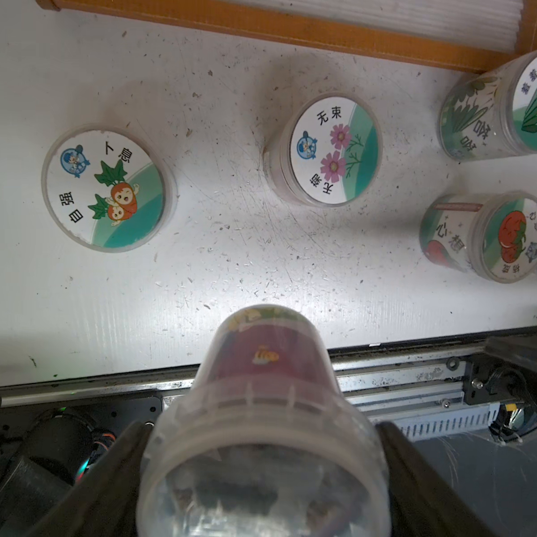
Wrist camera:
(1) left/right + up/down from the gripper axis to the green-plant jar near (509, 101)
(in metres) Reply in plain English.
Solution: Aligning the claw with the green-plant jar near (509, 101) in the gripper's frame takes 0.216 m to the right and 0.091 m up.
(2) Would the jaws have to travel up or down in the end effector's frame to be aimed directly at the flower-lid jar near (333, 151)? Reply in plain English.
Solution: In the gripper's frame, the vertical direction toward the flower-lid jar near (333, 151) is up.
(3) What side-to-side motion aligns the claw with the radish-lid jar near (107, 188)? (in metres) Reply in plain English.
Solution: In the left-right direction, the radish-lid jar near (107, 188) is displaced from the claw by 0.110 m to the left.
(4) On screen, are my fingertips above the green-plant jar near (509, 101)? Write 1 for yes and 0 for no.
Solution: 0.
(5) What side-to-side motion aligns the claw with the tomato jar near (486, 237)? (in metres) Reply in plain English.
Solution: In the left-right direction, the tomato jar near (486, 237) is displaced from the claw by 0.209 m to the right.
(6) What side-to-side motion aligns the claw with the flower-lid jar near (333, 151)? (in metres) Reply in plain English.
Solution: In the left-right direction, the flower-lid jar near (333, 151) is displaced from the claw by 0.055 m to the right.
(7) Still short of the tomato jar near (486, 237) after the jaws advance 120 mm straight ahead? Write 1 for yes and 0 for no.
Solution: 1
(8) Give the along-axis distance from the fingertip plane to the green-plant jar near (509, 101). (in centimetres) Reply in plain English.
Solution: In the pointing direction, the distance still to close between the jaws and the green-plant jar near (509, 101) is 23.5 cm.
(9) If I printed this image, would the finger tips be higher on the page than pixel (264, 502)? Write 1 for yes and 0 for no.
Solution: 1.
